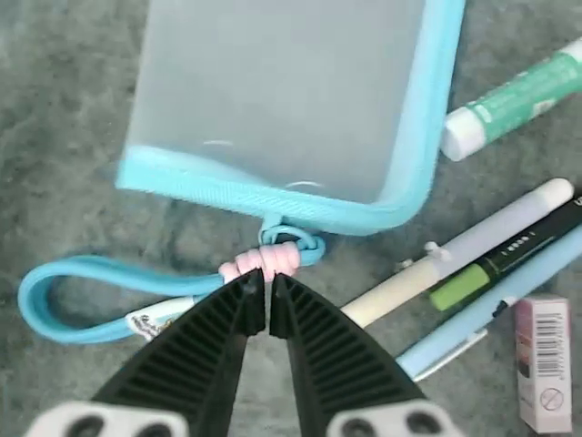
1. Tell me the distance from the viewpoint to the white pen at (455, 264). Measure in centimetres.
18.2
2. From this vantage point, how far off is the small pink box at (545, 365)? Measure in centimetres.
17.8
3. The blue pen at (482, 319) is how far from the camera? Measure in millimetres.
183
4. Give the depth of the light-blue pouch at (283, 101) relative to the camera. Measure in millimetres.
184
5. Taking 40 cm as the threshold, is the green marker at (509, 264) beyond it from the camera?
No
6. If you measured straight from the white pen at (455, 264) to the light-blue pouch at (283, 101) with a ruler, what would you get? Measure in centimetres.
10.5
